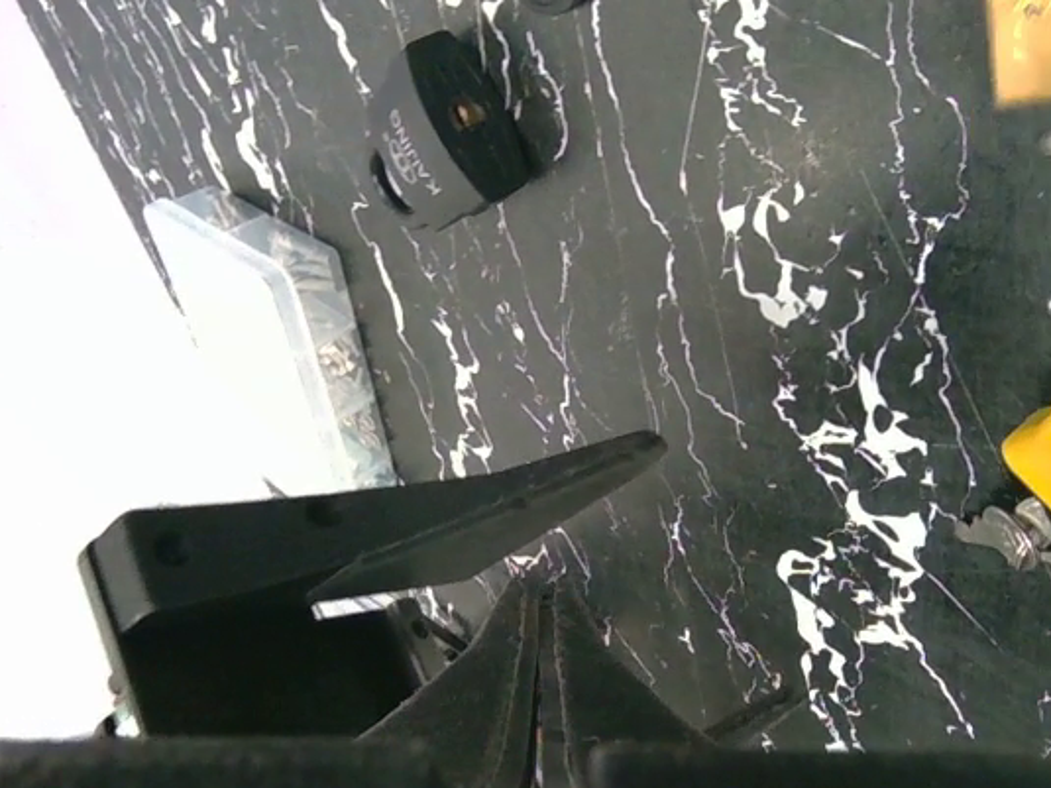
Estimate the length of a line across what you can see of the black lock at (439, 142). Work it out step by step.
Real size ≈ 5.4 cm
Edges: (397, 58), (474, 212)
Size in pixels = √((474 − 397)² + (212 − 58)²) = 172 px
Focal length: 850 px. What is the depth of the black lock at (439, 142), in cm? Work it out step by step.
Distance = focal length × real size ÷ size in pixels = 850 × 5.4 ÷ 172 = 26.7 cm
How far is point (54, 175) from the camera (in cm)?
63.3
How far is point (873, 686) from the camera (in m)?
0.324
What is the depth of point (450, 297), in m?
0.385
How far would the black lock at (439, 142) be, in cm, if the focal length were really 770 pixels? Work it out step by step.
Distance = focal length × real size ÷ size in pixels = 770 × 5.4 ÷ 172 = 24.2 cm
